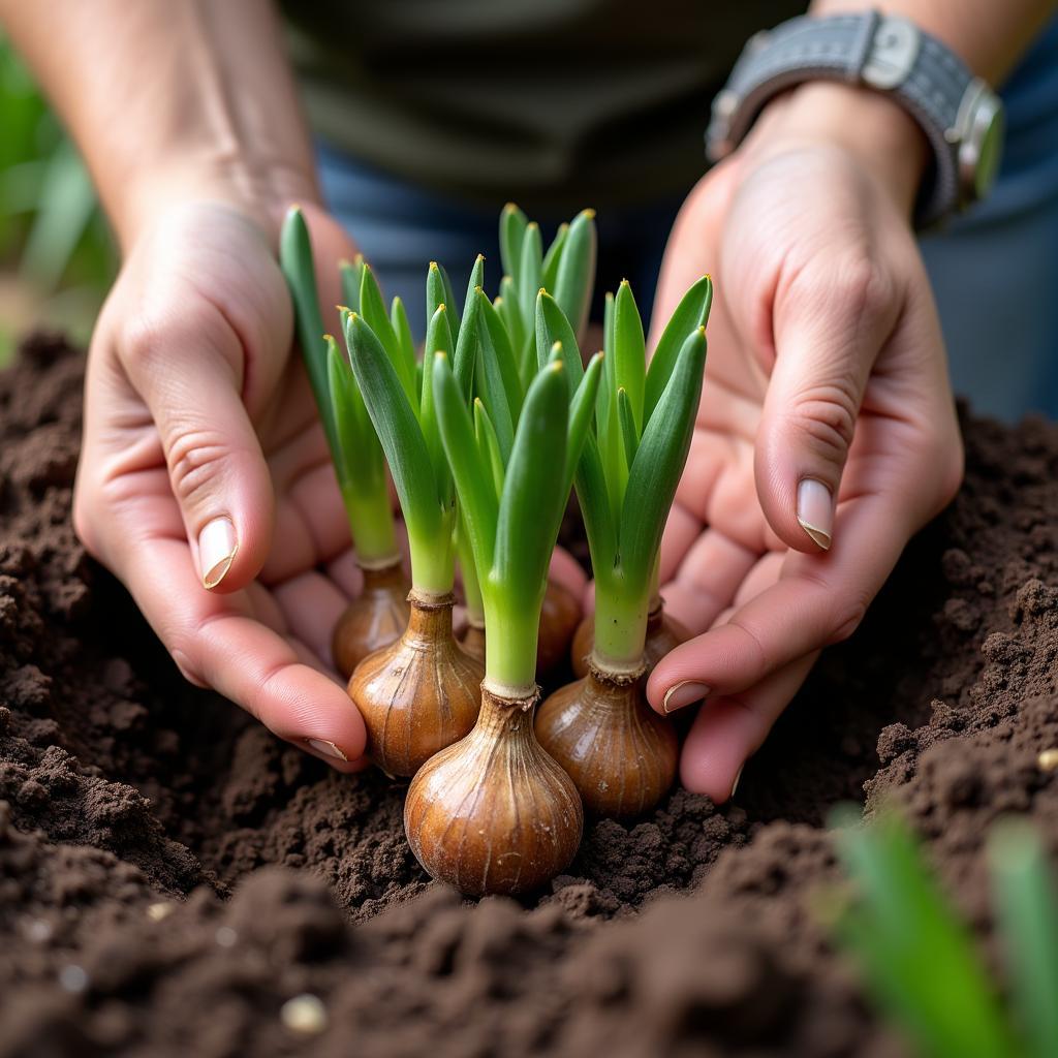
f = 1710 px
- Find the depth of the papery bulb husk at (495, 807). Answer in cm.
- 34.5 centimetres
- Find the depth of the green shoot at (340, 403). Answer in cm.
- 39.0 centimetres
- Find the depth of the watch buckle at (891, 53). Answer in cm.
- 46.8 centimetres
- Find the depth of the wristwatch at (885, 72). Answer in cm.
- 46.6 centimetres
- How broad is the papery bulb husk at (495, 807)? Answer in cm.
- 4.0 centimetres
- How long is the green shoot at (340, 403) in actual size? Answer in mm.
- 87 millimetres
